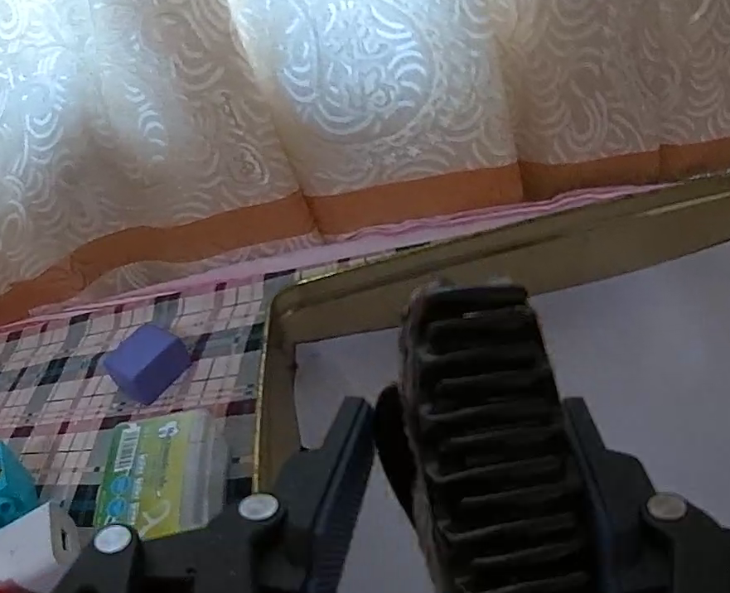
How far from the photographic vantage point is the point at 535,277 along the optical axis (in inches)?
8.95

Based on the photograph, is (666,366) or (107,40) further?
(107,40)

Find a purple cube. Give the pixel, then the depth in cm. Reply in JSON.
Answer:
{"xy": [146, 364], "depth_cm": 25.0}

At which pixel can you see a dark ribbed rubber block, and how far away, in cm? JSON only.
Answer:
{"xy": [489, 461], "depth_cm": 8.1}

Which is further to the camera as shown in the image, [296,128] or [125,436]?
[296,128]

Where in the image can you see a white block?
(31, 552)

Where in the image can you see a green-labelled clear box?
[161, 470]

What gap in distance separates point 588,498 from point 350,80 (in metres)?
0.26

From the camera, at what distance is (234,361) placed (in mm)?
265

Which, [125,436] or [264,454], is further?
[125,436]

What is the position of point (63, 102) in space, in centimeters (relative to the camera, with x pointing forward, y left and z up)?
(31.0, 23.2, 13.8)

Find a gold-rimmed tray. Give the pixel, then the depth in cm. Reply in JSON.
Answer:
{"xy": [529, 233], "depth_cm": 21.7}

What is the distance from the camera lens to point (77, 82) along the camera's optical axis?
298 mm

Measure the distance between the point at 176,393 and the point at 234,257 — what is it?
120 mm

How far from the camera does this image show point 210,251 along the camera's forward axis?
1.159 ft

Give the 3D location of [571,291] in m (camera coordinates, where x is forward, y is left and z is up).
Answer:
(0.229, -0.098, 0.002)

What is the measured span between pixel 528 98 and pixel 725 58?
0.15 m

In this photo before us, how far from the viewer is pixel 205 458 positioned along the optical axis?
185 millimetres

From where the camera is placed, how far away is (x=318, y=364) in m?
0.22

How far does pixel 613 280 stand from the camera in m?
0.23

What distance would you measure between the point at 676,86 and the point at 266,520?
1.126 ft

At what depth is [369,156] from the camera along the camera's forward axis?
31.1cm
